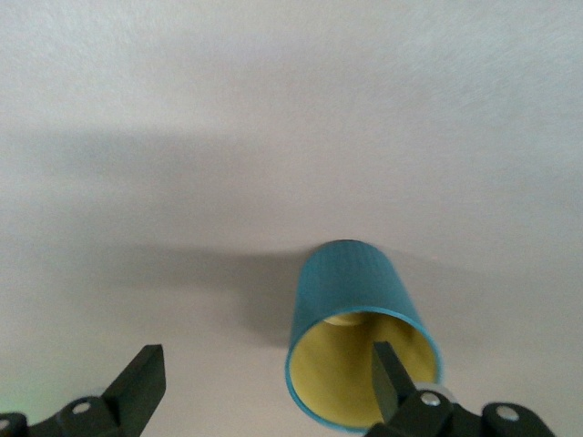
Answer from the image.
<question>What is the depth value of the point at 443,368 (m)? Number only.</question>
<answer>0.288</answer>
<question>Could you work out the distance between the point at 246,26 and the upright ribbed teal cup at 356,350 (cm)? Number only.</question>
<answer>22.1</answer>
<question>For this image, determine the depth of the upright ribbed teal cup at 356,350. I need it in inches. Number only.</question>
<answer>9.4</answer>
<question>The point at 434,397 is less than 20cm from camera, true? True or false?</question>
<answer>True</answer>
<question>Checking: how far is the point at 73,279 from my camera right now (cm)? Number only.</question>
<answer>28.3</answer>
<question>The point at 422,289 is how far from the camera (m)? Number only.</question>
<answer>0.267</answer>
